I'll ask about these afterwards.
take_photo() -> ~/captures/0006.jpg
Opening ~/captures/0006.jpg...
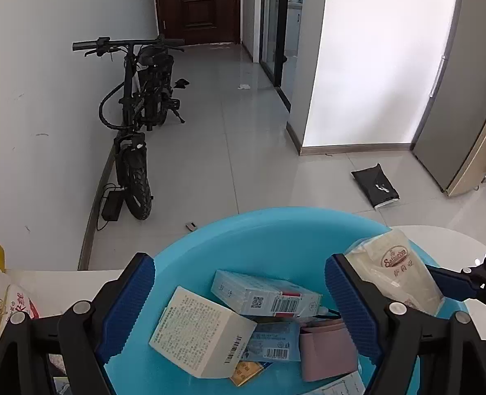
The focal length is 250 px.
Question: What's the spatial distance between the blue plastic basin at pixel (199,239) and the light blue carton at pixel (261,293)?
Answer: 2.6 inches

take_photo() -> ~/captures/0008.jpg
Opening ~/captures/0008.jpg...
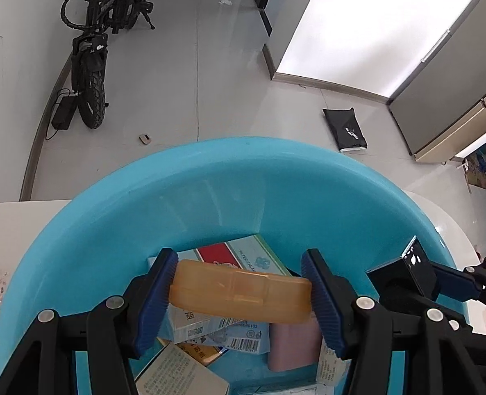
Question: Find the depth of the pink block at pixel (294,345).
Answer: 6.9 inches

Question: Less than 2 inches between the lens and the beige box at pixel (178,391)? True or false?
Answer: false

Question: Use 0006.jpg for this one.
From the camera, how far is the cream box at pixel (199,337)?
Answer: 6.4 inches

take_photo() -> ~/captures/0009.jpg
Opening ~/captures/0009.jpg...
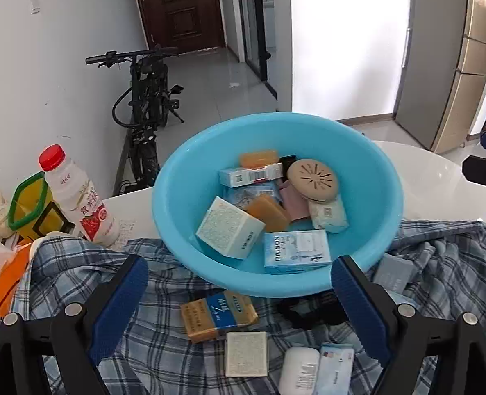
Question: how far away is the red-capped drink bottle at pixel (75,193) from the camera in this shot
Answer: 11.7 inches

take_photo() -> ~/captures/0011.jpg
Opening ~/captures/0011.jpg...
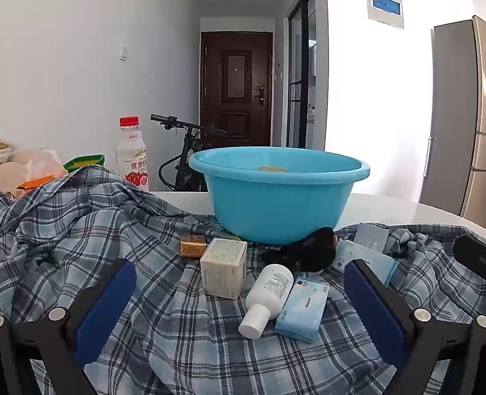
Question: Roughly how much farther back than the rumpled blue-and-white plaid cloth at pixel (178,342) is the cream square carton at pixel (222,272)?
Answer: 2.1 inches

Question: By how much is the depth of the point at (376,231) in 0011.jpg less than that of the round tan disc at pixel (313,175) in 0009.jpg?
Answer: 1.9 inches

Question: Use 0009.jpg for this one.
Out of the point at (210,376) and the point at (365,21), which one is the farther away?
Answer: the point at (365,21)

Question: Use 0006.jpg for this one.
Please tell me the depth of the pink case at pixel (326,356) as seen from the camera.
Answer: 8.1 inches

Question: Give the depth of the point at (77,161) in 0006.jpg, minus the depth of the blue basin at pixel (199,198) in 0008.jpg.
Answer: 36.6 inches

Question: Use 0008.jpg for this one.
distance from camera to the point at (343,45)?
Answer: 45.6 inches

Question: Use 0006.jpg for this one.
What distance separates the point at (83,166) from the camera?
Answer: 44.6 inches

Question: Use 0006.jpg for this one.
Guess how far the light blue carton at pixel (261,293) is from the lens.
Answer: 7.3 inches

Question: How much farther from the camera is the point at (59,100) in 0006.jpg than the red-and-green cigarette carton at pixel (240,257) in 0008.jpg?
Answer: 27.2 inches

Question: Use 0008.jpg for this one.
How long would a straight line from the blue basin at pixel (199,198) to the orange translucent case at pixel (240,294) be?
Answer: 2.5 inches

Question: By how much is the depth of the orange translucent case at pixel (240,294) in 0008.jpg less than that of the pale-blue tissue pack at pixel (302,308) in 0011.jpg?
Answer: 5.6 inches

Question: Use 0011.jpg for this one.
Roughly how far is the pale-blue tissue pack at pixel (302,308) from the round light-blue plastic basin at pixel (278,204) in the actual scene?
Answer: 5.4 inches

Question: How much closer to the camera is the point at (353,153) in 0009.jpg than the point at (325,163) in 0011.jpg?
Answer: 6.4 inches

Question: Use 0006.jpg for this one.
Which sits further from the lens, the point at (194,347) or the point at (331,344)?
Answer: the point at (331,344)

